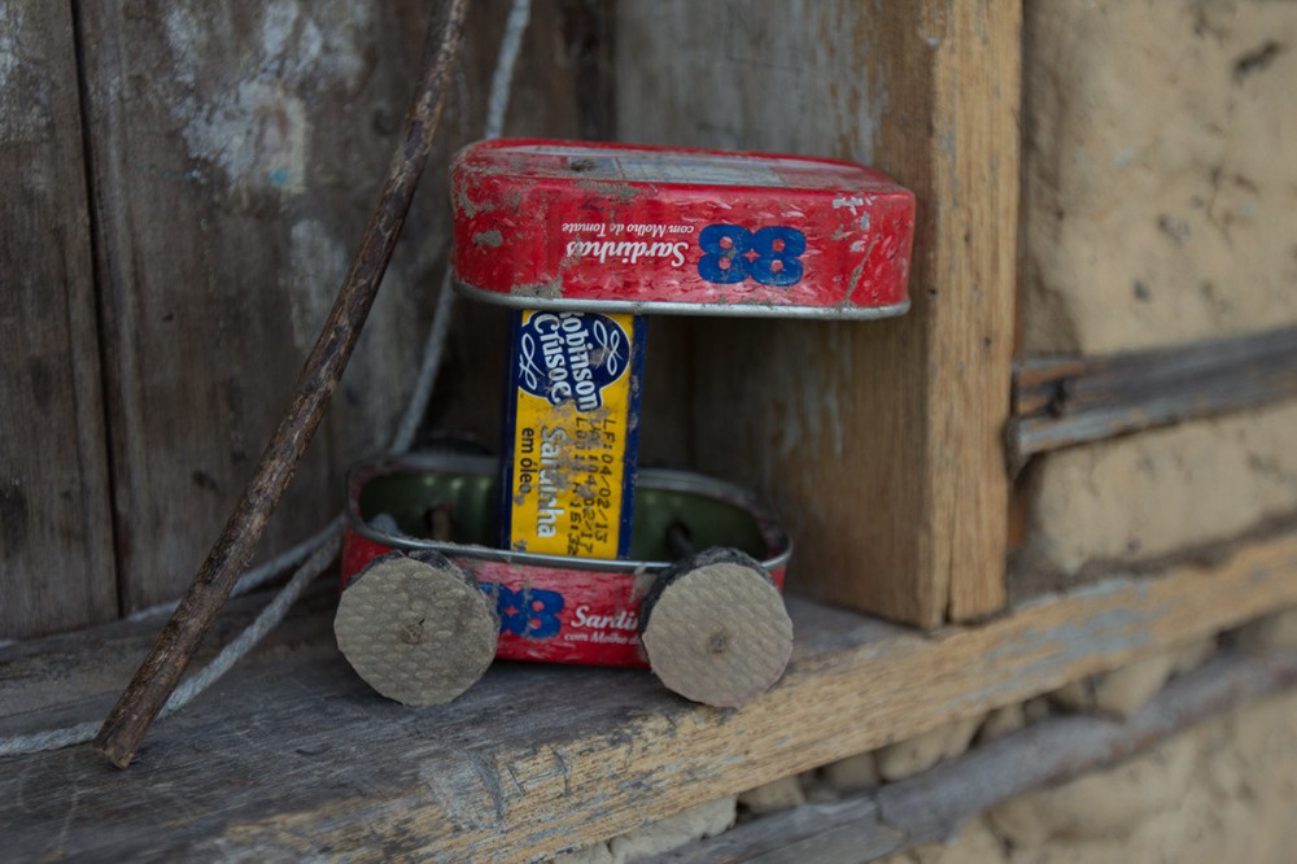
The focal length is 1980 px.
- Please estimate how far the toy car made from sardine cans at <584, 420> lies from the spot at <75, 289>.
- Around 4.9 inches, point to point.
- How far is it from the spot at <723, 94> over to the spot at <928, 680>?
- About 6.5 inches apart.
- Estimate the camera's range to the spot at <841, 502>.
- Its depth is about 20.2 inches.
